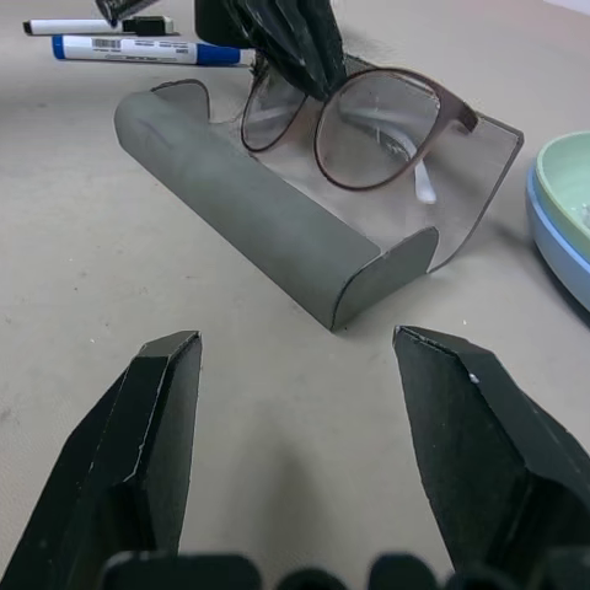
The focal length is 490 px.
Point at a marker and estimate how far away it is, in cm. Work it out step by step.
Position in the image: (66, 46)
Opposite edges: (53, 47), (239, 55)
Size in pixels = sqrt((239 - 53)^2 + (55 - 47)^2) = 186 px
True size: about 12.3 cm
Distance from the camera = focal length * true size / size in pixels = 490 * 12.3 / 186 = 32.4 cm
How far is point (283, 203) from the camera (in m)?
0.174
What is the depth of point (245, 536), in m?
0.114
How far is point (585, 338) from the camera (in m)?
0.173
